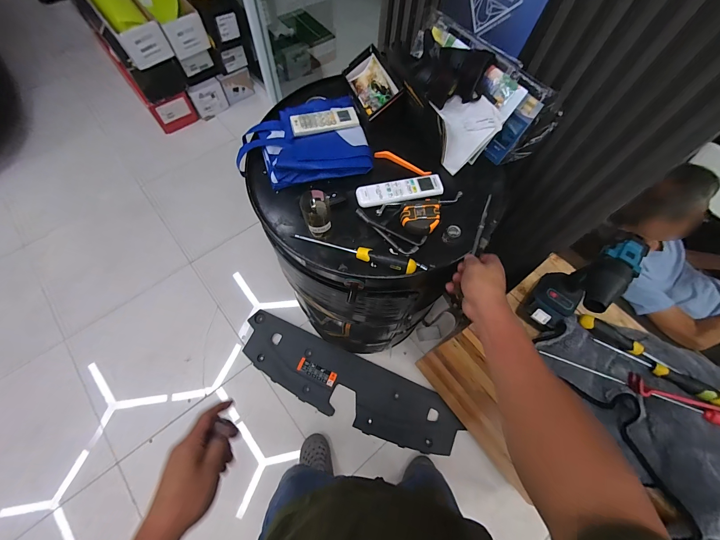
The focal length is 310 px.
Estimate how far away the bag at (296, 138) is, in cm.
68.2
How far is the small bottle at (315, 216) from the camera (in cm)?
57.8
